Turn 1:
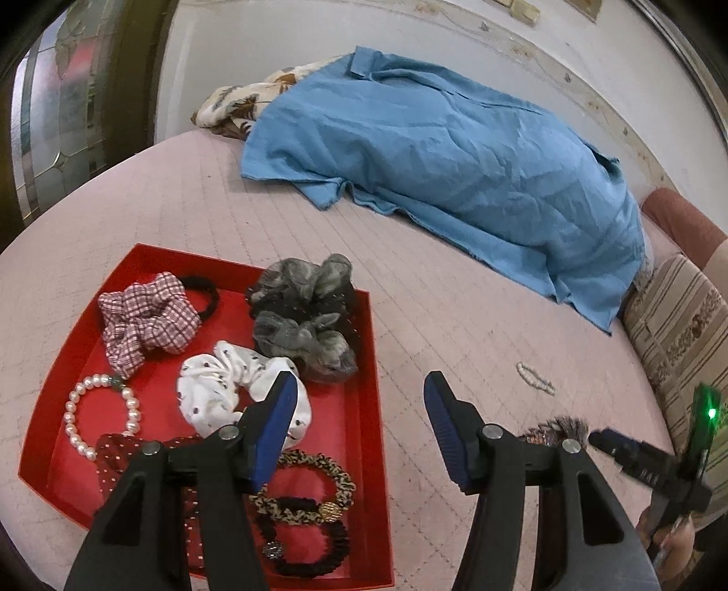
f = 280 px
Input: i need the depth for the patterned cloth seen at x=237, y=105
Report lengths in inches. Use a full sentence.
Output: The image puts the patterned cloth seen at x=237, y=105 at a depth of 17.5 inches.
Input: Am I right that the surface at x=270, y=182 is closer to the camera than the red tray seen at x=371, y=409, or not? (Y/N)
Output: N
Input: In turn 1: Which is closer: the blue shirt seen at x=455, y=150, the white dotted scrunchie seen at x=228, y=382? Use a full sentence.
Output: Between the white dotted scrunchie seen at x=228, y=382 and the blue shirt seen at x=455, y=150, the nearer to the camera turns out to be the white dotted scrunchie.
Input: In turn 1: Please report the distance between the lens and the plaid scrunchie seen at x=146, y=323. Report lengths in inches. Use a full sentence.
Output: Along the camera's viewing axis, the plaid scrunchie seen at x=146, y=323 is 6.0 inches out.
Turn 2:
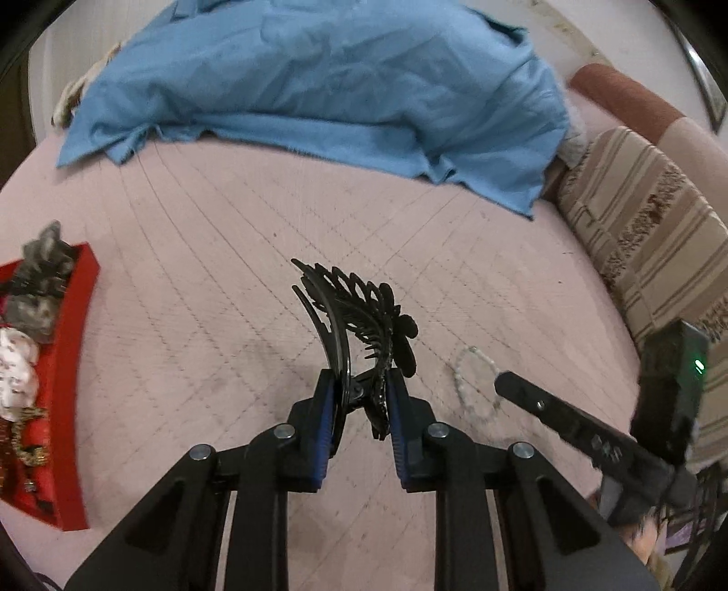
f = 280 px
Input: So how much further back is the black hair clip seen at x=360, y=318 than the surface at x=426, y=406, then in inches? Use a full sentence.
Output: The front-to-back separation from the surface at x=426, y=406 back to the black hair clip seen at x=360, y=318 is 2.1 inches.
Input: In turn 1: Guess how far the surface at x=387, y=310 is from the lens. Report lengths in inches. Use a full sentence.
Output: The image puts the surface at x=387, y=310 at a depth of 11.9 inches.
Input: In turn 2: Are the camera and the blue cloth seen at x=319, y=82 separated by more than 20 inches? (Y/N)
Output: N
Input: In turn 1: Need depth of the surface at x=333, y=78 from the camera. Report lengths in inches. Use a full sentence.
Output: The camera's distance to the surface at x=333, y=78 comes out to 19.5 inches.
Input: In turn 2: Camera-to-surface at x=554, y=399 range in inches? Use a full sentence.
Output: Measured from the camera, the surface at x=554, y=399 is 5.2 inches away.
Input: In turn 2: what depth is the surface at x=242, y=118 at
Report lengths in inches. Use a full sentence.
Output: The surface at x=242, y=118 appears at a camera distance of 13.4 inches.
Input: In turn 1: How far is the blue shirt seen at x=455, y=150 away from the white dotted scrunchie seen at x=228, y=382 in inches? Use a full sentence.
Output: Taking depth into account, the blue shirt seen at x=455, y=150 and the white dotted scrunchie seen at x=228, y=382 are 19.9 inches apart.
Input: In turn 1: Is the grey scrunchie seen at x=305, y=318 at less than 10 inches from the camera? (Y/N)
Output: Y
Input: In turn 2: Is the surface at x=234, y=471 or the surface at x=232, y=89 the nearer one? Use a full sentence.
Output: Looking at the surface at x=234, y=471 and the surface at x=232, y=89, what sits nearer the lens is the surface at x=234, y=471.
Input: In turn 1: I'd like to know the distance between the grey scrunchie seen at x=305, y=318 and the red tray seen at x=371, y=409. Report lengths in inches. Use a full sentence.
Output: The grey scrunchie seen at x=305, y=318 and the red tray seen at x=371, y=409 sit about 3.1 inches from each other.
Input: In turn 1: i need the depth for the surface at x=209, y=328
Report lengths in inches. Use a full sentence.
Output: Judging by eye, the surface at x=209, y=328 is 8.1 inches from the camera.
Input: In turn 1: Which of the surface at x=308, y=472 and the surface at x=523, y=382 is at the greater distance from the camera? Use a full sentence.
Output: As for the surface at x=308, y=472 and the surface at x=523, y=382, the farther away is the surface at x=523, y=382.
